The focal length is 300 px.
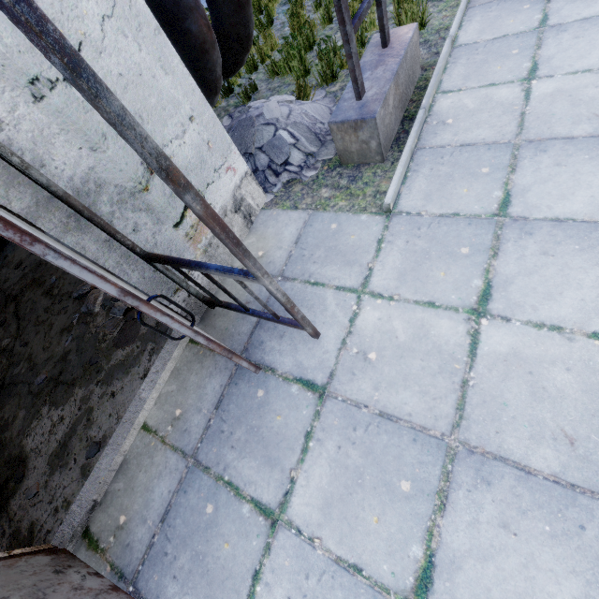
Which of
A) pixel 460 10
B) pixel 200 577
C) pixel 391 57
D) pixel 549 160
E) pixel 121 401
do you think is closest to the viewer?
pixel 200 577

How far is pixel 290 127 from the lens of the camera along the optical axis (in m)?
4.24

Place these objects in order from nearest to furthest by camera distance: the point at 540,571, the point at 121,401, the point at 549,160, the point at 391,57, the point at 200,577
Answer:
the point at 540,571 → the point at 200,577 → the point at 549,160 → the point at 121,401 → the point at 391,57

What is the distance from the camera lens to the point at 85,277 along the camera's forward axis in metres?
1.44

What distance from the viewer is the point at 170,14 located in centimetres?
319

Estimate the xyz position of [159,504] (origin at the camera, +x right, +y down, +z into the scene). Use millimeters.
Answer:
(-1256, 1845, 2689)

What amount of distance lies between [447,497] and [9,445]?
4.87 meters

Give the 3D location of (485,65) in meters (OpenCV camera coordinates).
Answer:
(2.33, -2.93, 3.76)

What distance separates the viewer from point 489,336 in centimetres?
231

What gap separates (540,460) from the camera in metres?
1.87

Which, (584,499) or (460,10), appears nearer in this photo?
(584,499)

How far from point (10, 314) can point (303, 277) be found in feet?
18.3

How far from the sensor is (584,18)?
3496mm

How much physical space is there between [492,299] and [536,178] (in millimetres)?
1342

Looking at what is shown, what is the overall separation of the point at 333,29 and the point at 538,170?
214 inches

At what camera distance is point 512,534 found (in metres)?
1.77

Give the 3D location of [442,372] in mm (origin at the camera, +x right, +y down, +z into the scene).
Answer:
(1105, 561, 2318)

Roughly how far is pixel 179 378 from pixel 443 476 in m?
2.64

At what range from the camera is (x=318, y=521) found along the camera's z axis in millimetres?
2166

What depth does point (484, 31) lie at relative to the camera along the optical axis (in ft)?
13.4

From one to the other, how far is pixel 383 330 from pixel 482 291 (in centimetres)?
87

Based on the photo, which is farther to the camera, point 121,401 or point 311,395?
point 121,401

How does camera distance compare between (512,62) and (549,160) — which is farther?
(512,62)
